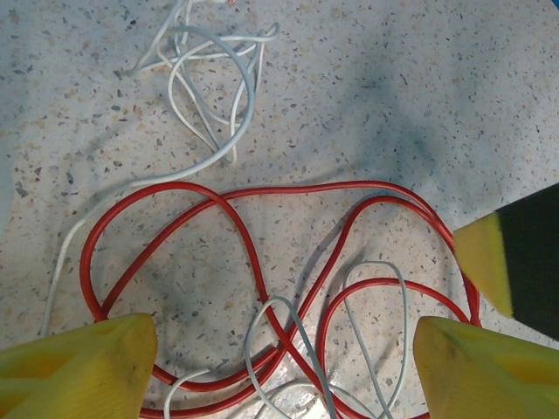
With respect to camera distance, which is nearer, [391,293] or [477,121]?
[391,293]

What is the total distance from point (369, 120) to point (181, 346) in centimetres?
14.7

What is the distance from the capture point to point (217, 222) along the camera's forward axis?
14.6 centimetres

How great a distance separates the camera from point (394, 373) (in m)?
0.161

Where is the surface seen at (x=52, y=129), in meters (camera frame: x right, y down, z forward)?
(-0.088, -0.031, 0.131)

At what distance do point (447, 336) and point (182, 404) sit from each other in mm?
101

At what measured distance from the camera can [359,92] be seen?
191mm

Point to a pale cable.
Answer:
(246, 78)

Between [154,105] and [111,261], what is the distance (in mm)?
69

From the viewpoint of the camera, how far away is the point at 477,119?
0.728ft

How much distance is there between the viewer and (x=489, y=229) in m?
0.108

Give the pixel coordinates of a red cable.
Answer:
(262, 188)

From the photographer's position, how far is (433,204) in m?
0.192

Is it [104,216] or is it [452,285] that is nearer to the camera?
[104,216]

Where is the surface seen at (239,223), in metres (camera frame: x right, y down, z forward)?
(-0.017, 0.006, 0.146)

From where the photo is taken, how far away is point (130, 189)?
0.137 meters

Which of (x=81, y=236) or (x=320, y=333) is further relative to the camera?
(x=320, y=333)

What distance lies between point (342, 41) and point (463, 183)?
11.1 centimetres

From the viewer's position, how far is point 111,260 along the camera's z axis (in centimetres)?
12.9
